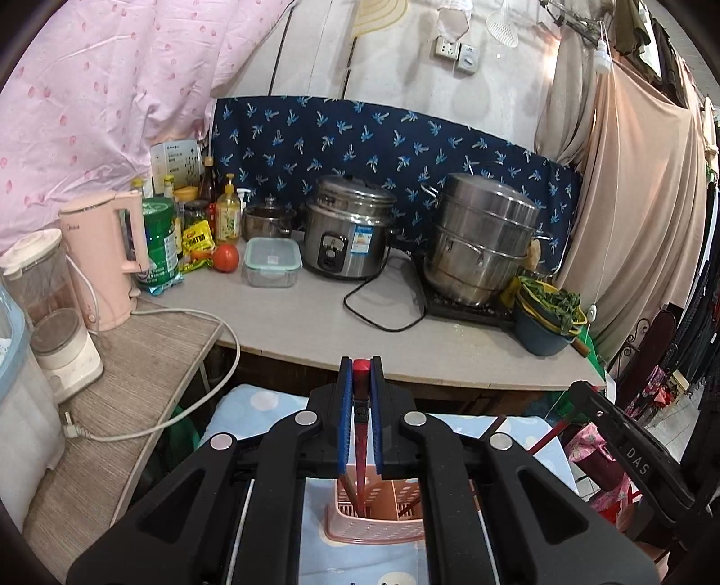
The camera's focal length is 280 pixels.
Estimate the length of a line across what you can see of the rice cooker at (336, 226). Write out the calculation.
Physical size ≈ 23.0 cm
Edges: (306, 223), (390, 233)
Apparent size = √((390 - 306)² + (233 - 223)²) = 85 px
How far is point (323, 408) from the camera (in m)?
0.087
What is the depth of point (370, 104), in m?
0.759
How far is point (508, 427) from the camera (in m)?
0.455
